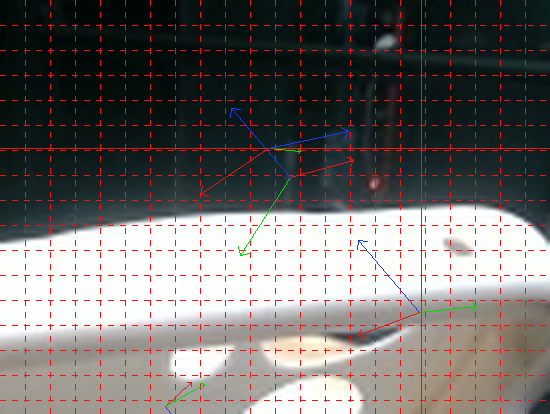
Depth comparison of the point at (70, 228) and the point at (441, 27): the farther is the point at (441, 27).
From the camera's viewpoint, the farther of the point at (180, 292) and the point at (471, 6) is the point at (471, 6).
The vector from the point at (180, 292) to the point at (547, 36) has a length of 1.75 meters.
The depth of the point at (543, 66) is 1.19 meters.
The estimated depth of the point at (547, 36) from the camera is 1.74 meters.
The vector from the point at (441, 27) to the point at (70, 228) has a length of 0.95 meters.
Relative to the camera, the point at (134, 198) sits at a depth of 1.69 meters.
